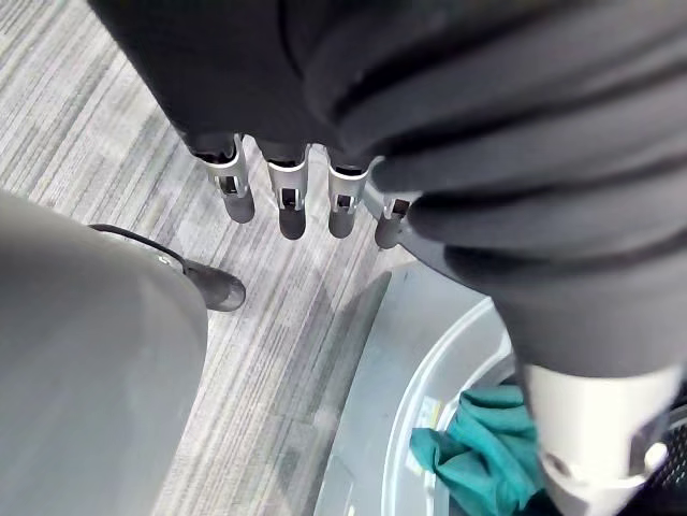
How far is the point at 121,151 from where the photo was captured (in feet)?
1.753

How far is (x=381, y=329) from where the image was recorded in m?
0.623

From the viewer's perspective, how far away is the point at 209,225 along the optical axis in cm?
56.7

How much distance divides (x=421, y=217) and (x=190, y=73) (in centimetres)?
6.5

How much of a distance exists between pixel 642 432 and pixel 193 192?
2.018ft

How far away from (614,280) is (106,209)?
0.650 meters

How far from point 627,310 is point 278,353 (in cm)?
57.4

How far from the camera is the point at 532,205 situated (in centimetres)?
7.2

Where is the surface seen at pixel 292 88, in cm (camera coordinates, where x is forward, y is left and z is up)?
(7.4, 1.4, 4.1)

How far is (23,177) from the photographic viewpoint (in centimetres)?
49.6

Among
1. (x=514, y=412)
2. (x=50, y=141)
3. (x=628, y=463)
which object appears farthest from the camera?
(x=50, y=141)

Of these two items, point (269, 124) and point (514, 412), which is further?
point (514, 412)

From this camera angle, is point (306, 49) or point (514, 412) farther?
point (514, 412)

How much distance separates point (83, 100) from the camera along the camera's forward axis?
524mm

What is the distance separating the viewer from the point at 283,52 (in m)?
0.066

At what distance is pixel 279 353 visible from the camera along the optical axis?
1.954 ft

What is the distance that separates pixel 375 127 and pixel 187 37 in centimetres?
4.2

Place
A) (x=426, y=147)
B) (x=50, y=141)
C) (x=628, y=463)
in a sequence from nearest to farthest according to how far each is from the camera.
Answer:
(x=426, y=147), (x=628, y=463), (x=50, y=141)

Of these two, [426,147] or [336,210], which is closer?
[426,147]

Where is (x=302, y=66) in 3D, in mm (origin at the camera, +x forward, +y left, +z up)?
(67, 11, 42)

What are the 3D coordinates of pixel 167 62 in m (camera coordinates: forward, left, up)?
(0.073, 0.042, 0.046)

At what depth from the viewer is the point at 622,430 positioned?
11.4 cm

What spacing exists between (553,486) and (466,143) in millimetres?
161
